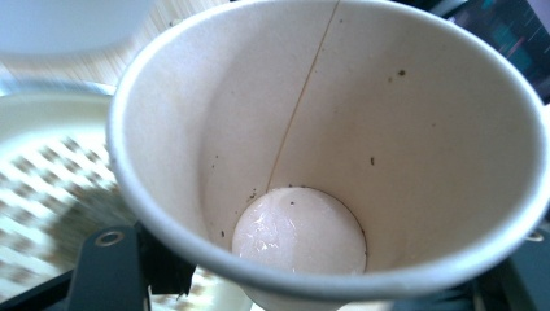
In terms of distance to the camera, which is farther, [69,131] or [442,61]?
[69,131]

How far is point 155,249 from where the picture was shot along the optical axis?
6.8 centimetres

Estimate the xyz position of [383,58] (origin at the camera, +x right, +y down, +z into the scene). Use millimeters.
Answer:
(37, -33, 97)

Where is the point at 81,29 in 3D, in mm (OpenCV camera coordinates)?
(-182, -119, 263)

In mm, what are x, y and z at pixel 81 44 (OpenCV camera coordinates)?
(-185, -106, 267)

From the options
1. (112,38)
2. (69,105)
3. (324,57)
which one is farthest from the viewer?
(112,38)

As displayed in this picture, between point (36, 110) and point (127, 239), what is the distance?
11.6 centimetres

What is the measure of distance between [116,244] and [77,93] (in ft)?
0.391

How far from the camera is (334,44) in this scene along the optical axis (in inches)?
3.96

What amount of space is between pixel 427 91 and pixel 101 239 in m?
0.102

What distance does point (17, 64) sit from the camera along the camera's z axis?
0.801ft

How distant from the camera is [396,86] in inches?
3.86

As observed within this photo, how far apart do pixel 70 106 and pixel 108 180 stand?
0.043 metres

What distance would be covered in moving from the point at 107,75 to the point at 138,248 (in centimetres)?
29.4

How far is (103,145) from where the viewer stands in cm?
16.3

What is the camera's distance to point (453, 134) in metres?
0.085

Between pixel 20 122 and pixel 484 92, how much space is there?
189 millimetres

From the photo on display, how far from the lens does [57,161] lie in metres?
0.149

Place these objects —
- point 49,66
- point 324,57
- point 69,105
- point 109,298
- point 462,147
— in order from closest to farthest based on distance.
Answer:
point 109,298 < point 462,147 < point 324,57 < point 69,105 < point 49,66

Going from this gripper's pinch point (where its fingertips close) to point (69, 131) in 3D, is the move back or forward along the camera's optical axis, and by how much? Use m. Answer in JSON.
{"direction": "forward", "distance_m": 0.041}

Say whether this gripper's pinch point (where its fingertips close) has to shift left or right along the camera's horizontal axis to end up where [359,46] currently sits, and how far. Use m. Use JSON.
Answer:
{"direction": "right", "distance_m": 0.021}

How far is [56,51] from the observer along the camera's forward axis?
0.253 meters

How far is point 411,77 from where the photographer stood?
3.67 inches

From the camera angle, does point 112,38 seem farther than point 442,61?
Yes

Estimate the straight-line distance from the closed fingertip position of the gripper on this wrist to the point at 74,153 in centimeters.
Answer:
12.6

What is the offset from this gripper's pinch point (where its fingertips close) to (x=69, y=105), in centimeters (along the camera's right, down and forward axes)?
(-11.6, -3.2, 3.3)
